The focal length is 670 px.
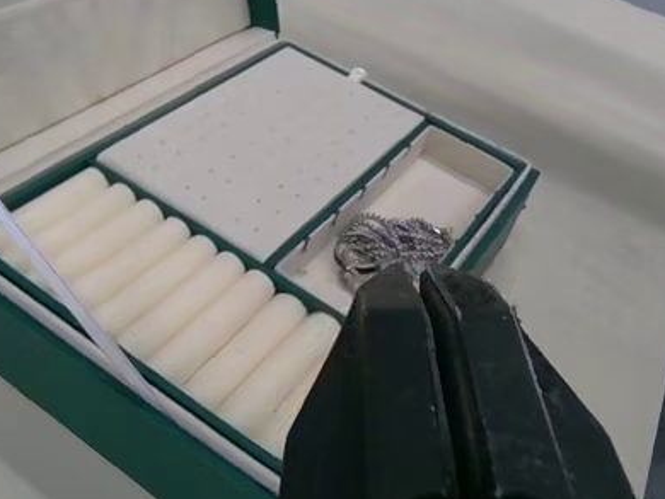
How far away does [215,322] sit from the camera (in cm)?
23.5

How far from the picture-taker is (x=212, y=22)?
1.138 feet

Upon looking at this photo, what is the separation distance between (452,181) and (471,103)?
0.16 meters

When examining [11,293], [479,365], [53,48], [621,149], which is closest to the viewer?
[479,365]

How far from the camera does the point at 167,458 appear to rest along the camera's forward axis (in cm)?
21.7

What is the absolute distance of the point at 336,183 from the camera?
295mm

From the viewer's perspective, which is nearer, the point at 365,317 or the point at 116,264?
the point at 365,317

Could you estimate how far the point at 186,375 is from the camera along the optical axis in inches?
8.55

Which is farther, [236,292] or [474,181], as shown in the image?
[474,181]

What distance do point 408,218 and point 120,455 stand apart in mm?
155

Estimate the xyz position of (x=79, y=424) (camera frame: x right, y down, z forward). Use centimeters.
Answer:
(-9.0, 6.3, 24.6)

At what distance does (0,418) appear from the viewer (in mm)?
256

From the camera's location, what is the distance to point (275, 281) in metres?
0.25

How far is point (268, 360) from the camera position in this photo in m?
0.23

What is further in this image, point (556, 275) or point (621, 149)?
point (621, 149)

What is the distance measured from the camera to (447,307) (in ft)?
0.25

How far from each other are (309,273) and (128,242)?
0.07 m

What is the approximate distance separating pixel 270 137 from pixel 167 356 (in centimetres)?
12.4

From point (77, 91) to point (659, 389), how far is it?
0.31 m

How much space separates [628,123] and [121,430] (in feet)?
1.40

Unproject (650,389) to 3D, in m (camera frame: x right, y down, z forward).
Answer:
(0.162, 0.071, 0.337)

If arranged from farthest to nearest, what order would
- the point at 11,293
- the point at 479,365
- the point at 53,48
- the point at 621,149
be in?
1. the point at 621,149
2. the point at 53,48
3. the point at 11,293
4. the point at 479,365

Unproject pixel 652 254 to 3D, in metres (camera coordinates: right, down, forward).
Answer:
(0.191, 0.003, 0.393)
